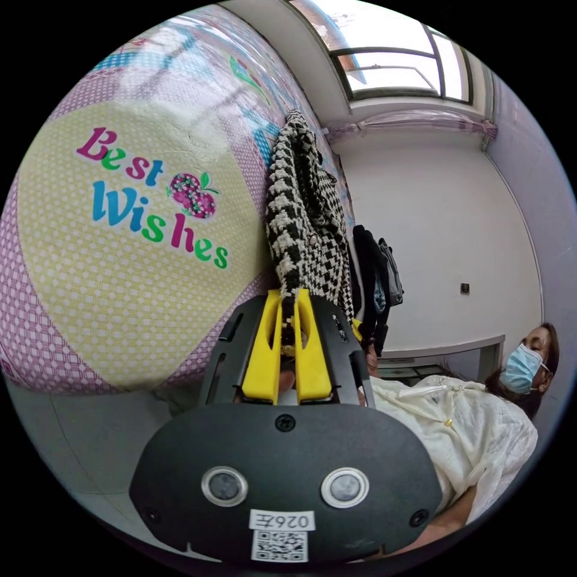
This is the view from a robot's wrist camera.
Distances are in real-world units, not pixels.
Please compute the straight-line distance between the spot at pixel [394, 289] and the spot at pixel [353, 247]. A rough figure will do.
31 cm
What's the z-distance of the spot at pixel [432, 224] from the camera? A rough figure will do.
108 cm
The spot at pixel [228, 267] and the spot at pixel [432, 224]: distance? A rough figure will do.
169 cm
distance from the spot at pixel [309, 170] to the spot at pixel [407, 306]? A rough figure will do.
128 cm
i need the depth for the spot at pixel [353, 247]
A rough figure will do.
85 cm
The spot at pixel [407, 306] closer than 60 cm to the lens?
no
